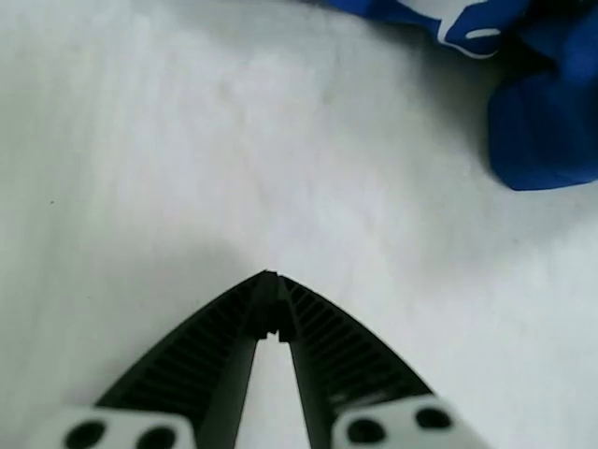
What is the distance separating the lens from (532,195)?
0.506ft

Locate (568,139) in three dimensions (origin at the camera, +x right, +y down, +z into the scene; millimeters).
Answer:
(79, -25, 124)

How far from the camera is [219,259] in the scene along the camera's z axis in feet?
0.478

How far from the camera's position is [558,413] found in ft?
0.460

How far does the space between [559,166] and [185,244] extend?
0.122 metres

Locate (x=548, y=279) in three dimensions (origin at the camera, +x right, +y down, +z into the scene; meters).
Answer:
(0.087, 0.019, 0.148)

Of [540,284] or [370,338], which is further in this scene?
[540,284]

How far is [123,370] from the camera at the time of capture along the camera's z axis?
0.453ft

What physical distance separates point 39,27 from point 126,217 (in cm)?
8.2

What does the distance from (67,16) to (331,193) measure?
120 mm

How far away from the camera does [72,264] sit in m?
0.143

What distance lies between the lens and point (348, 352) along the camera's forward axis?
9.5cm

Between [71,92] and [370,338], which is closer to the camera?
[370,338]

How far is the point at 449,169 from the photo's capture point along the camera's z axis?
0.155m

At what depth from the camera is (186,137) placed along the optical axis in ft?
0.503

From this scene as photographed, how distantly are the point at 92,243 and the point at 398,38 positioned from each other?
0.446 ft

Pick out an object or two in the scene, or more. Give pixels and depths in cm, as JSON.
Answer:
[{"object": "blue shirt", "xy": [542, 122], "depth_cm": 13.2}]
